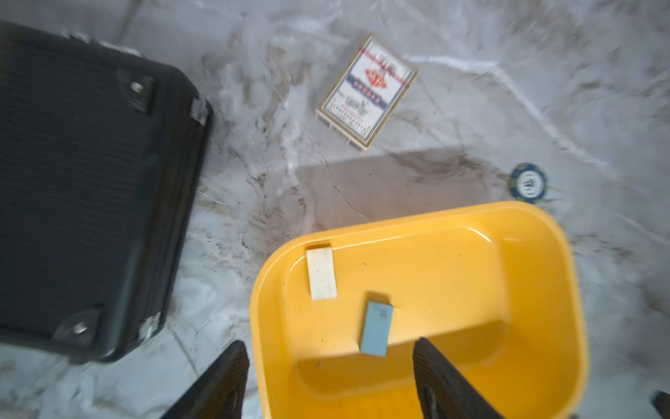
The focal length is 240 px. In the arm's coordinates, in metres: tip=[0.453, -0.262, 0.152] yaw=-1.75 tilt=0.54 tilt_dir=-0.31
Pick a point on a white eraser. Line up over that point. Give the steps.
White eraser: pixel (320, 273)
Spot straight below the gripper: (320, 284)
Offset right in the picture ≈ -0.001 m
Offset up in the picture ≈ 0.009 m
Picture right, in the arm's axes = (cos(yaw), sin(yaw)) = (cos(-1.75), sin(-1.75)) = (-0.178, -0.984)
Picture up, in the arm's axes = (-sin(yaw), cos(yaw)) = (0.984, -0.178)
Move = offset right · picture right + offset up · picture up = -0.001 · (-0.178, -0.984) + 0.009 · (0.984, -0.178) = (0.009, -0.001) m
New position = tip + move = (0.453, -0.262) + (0.009, -0.001) = (0.462, -0.263) m
Distance to move = √(0.009² + (-0.001)²) = 0.009 m
Lined up before moving (within 0.02 m)? 0.009 < 0.02, so yes
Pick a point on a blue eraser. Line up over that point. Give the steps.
Blue eraser: pixel (377, 328)
Spot straight below the gripper: (320, 284)
Offset right in the picture ≈ 0.051 m
Offset up in the picture ≈ -0.037 m
Picture right, in the arm's axes = (cos(yaw), sin(yaw)) = (cos(-1.75), sin(-1.75)) = (-0.178, -0.984)
Picture up, in the arm's axes = (-sin(yaw), cos(yaw)) = (0.984, -0.178)
Move = offset right · picture right + offset up · picture up = 0.051 · (-0.178, -0.984) + (-0.037) · (0.984, -0.178) = (-0.045, -0.044) m
New position = tip + move = (0.453, -0.262) + (-0.045, -0.044) = (0.408, -0.306) m
Distance to move = √((-0.045)² + (-0.044)²) = 0.063 m
Lined up before moving (within 0.02 m)? 0.063 ≥ 0.02, so no
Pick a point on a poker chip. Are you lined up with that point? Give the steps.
Poker chip: pixel (528, 182)
Spot straight below the gripper: (320, 284)
Offset right in the picture ≈ 0.213 m
Offset up in the picture ≈ 0.092 m
Picture right, in the arm's axes = (cos(yaw), sin(yaw)) = (cos(-1.75), sin(-1.75)) = (-0.178, -0.984)
Picture up, in the arm's axes = (-sin(yaw), cos(yaw)) = (0.984, -0.178)
Move = offset right · picture right + offset up · picture up = 0.213 · (-0.178, -0.984) + 0.092 · (0.984, -0.178) = (0.053, -0.226) m
New position = tip + move = (0.453, -0.262) + (0.053, -0.226) = (0.506, -0.488) m
Distance to move = √(0.053² + (-0.226)²) = 0.232 m
Lined up (within 0.02 m)? 0.232 ≥ 0.02, so no
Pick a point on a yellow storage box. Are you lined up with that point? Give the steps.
Yellow storage box: pixel (452, 290)
Spot straight below the gripper: (320, 284)
Offset right in the picture ≈ 0.130 m
Offset up in the picture ≈ -0.009 m
Picture right, in the arm's axes = (cos(yaw), sin(yaw)) = (cos(-1.75), sin(-1.75)) = (-0.178, -0.984)
Picture up, in the arm's axes = (-sin(yaw), cos(yaw)) = (0.984, -0.178)
Move = offset right · picture right + offset up · picture up = 0.130 · (-0.178, -0.984) + (-0.009) · (0.984, -0.178) = (-0.032, -0.126) m
New position = tip + move = (0.453, -0.262) + (-0.032, -0.126) = (0.421, -0.388) m
Distance to move = √((-0.032)² + (-0.126)²) = 0.130 m
Lined up (within 0.02 m)? 0.130 ≥ 0.02, so no
